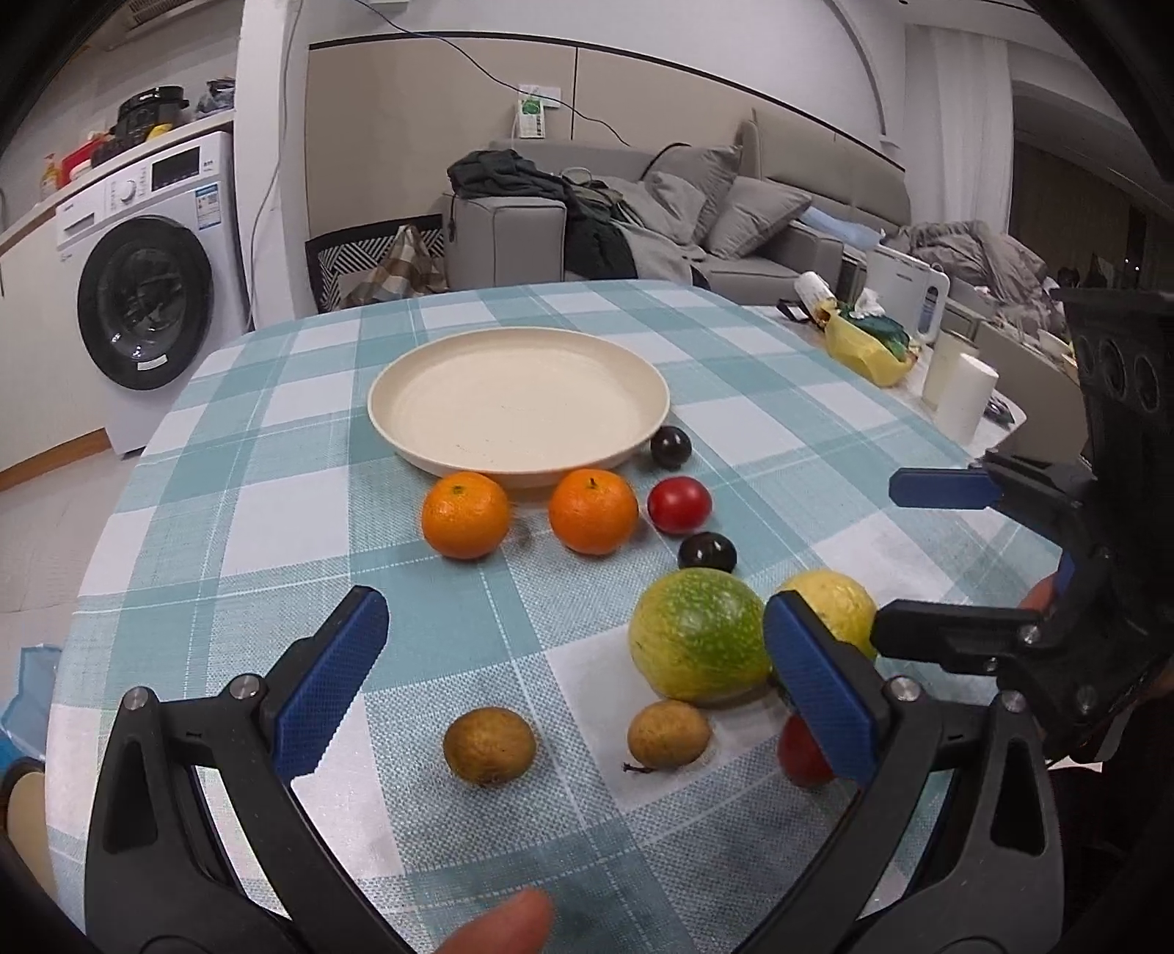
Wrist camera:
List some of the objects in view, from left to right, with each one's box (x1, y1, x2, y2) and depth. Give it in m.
1. beige round plate: [368, 328, 669, 488]; 0.309 m
2. small brown potato: [442, 707, 536, 786]; 0.111 m
3. gray sofa: [444, 140, 844, 305]; 0.940 m
4. small brown potato: [627, 700, 712, 770]; 0.120 m
5. gray pillow: [646, 145, 741, 244]; 1.254 m
6. red cherry tomato: [647, 476, 712, 536]; 0.209 m
7. dark purple tomato: [650, 425, 692, 470]; 0.257 m
8. dark purple tomato: [678, 531, 737, 572]; 0.187 m
9. gray pillow: [704, 177, 812, 259]; 1.352 m
10. red cherry tomato: [777, 714, 835, 788]; 0.111 m
11. yellow lemon: [779, 568, 877, 660]; 0.129 m

